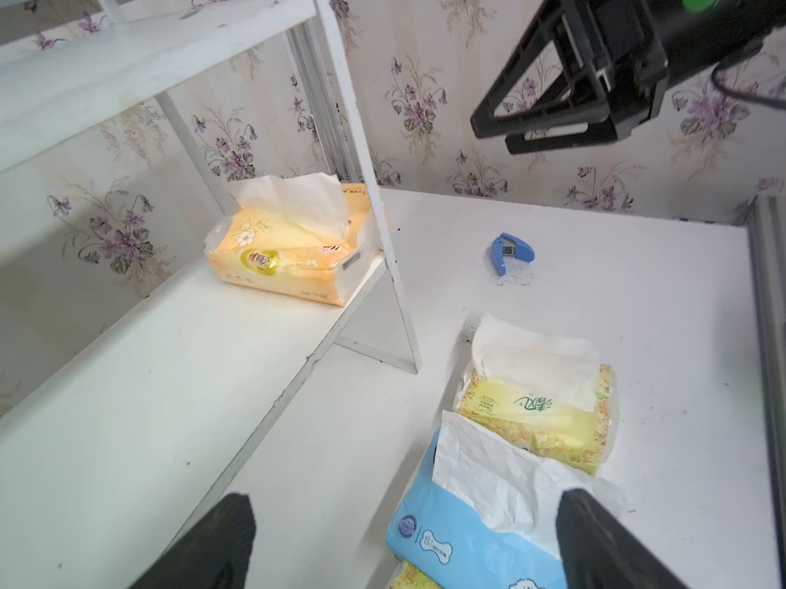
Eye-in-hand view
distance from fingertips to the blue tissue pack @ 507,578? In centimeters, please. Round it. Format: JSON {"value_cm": 20}
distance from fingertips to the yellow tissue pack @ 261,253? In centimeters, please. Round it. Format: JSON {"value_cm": 23}
